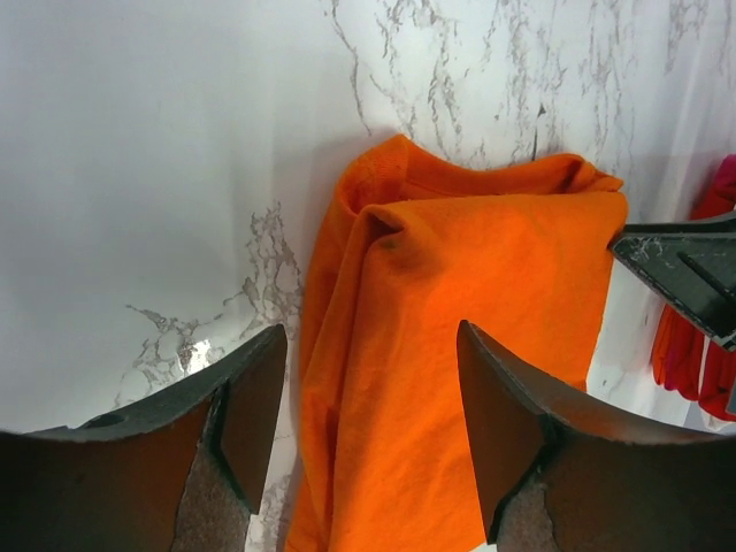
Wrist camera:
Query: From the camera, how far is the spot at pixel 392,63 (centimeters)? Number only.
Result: 17
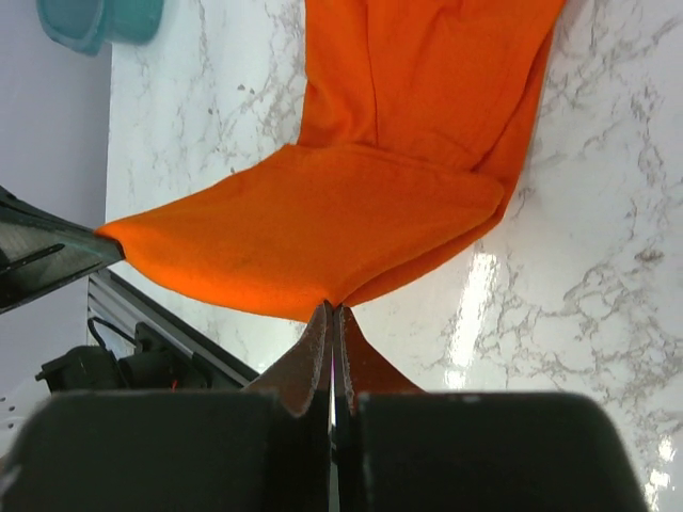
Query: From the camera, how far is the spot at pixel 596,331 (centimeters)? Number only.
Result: 26
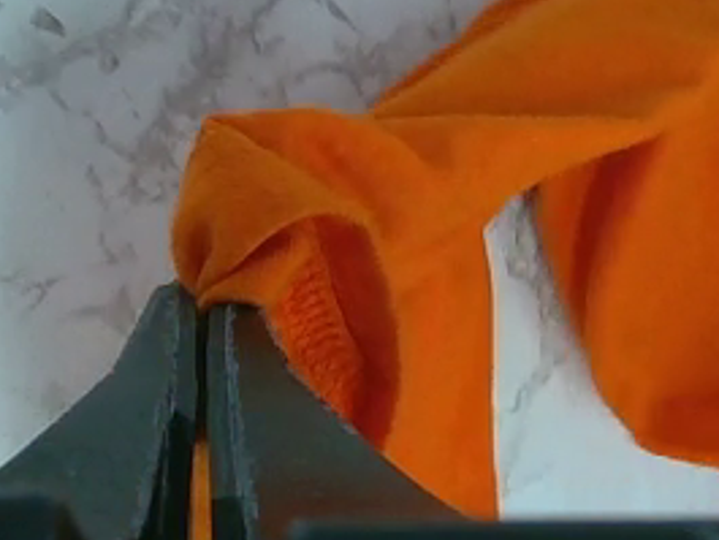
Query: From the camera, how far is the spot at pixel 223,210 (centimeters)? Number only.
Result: 14
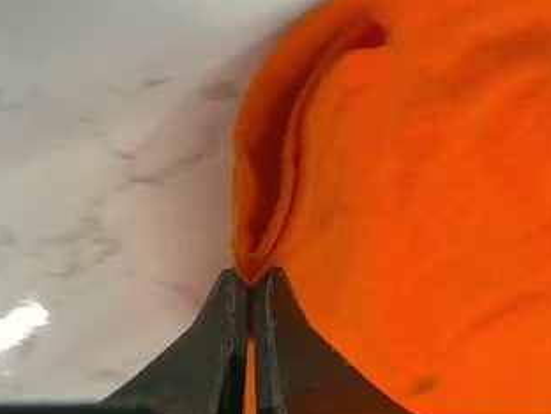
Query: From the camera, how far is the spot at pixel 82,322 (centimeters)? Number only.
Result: 19
